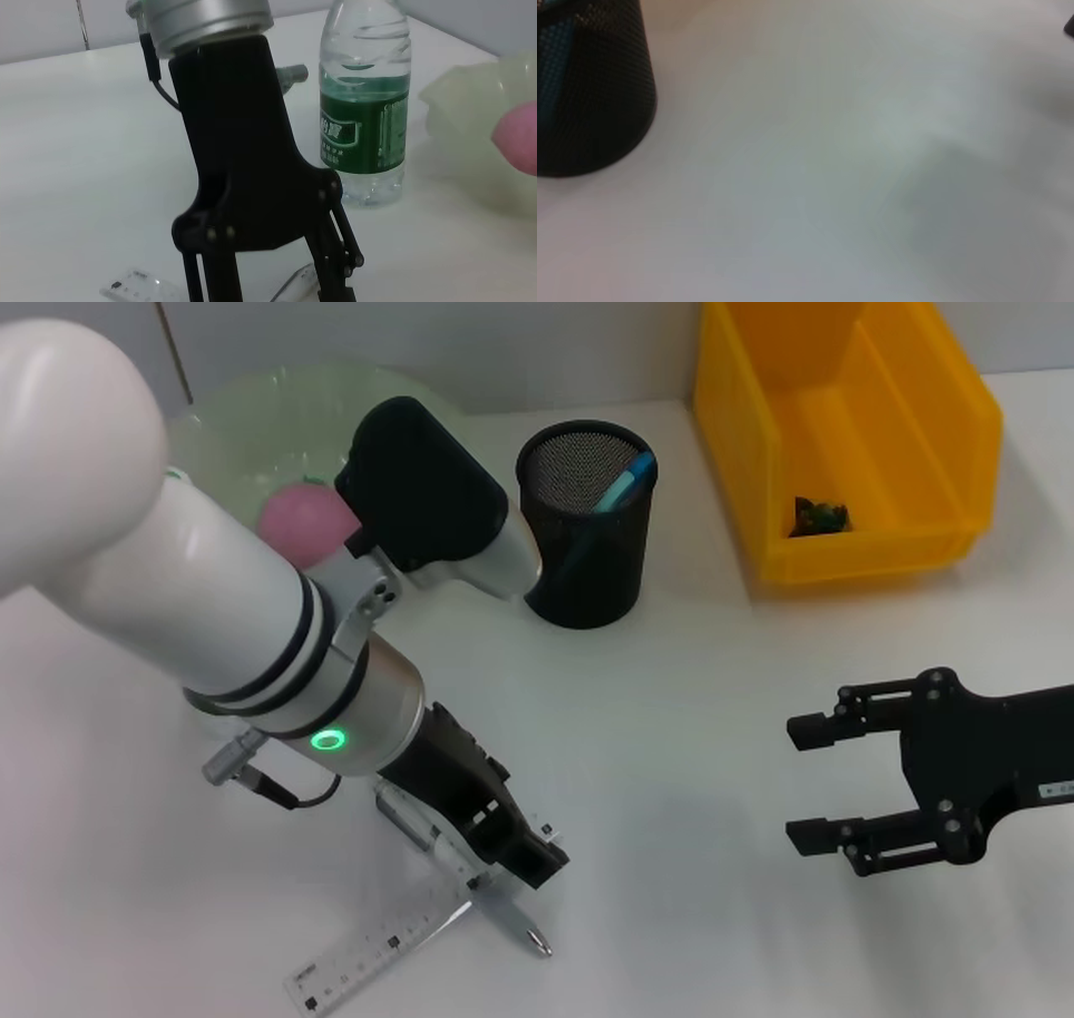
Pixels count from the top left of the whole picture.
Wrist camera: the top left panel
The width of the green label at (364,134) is 0.057 m.
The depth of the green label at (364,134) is 0.446 m.
